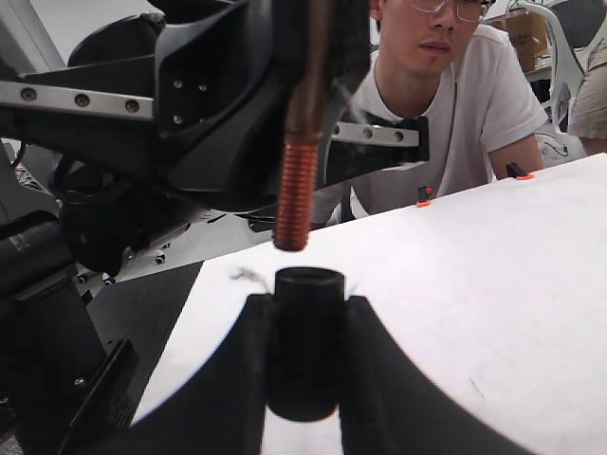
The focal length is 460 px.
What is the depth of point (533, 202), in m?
0.568
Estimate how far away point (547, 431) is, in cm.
25.1
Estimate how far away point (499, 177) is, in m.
0.733
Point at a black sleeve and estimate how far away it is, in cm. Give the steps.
Location: (303, 342)
Opposite edges: (303, 422), (311, 268)
Size in pixels = √((311 - 303)² + (422 - 268)²) = 154 px
Physical size ≈ 3.4 cm
Depth = focal length · physical size / size in pixels = 460 · 3.4 / 154 = 10.2 cm
